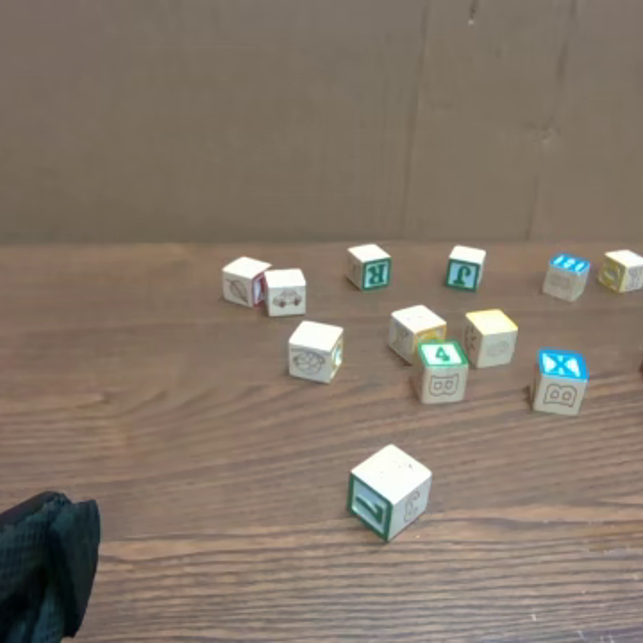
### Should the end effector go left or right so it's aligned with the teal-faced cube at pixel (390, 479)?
Right

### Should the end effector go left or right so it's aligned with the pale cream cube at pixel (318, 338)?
Left

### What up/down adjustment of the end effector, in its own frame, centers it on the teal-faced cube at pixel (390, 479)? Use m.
Down 0.126 meters

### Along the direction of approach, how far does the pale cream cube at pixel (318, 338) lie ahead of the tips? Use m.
Approximately 0.283 meters

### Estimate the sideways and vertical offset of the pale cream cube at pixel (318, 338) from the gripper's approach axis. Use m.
Left 0.030 meters, down 0.113 meters

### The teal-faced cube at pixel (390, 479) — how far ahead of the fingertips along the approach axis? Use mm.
Approximately 155 millimeters

